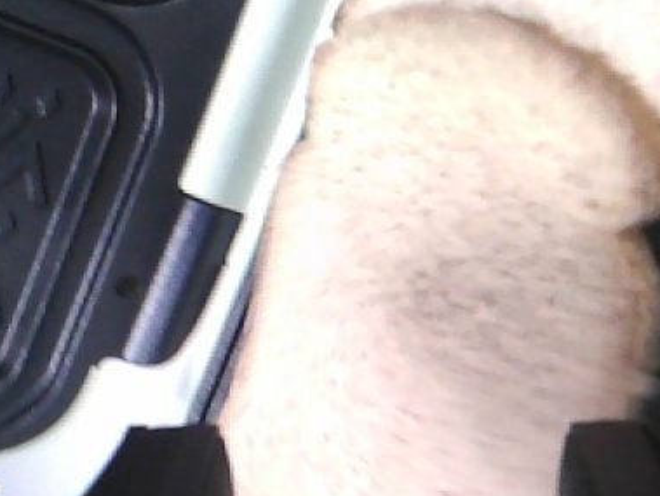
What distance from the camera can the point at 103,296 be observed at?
24.6 centimetres

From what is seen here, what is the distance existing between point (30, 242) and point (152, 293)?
0.037m

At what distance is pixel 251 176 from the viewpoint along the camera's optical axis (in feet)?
0.808

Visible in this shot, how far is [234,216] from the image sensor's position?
0.819ft

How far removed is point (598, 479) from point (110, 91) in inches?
6.80

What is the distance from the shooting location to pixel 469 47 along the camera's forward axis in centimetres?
17.6

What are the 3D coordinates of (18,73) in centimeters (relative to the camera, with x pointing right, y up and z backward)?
(-7.7, 4.3, -21.8)

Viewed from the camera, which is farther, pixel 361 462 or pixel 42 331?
pixel 42 331

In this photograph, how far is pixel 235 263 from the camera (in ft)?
0.832

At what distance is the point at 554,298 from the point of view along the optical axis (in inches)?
6.43

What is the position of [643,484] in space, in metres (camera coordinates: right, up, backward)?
(0.035, -0.027, -0.095)

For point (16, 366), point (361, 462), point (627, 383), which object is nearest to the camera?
point (627, 383)

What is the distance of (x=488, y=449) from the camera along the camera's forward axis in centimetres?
16.8

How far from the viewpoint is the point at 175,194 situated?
0.806ft

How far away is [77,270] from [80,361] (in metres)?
0.027

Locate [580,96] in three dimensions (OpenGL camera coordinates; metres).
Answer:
(0.047, 0.029, -0.160)

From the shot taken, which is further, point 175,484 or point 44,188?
point 44,188

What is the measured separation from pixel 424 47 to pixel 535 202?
0.137 ft

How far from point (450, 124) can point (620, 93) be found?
0.035 metres

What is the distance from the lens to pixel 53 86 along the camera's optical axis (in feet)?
0.730

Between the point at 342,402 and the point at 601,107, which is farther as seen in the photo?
the point at 342,402

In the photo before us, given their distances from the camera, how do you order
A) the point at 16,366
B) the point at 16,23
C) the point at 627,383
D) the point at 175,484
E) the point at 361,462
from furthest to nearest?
the point at 16,366 > the point at 16,23 > the point at 361,462 > the point at 627,383 > the point at 175,484

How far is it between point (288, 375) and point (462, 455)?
0.171 ft
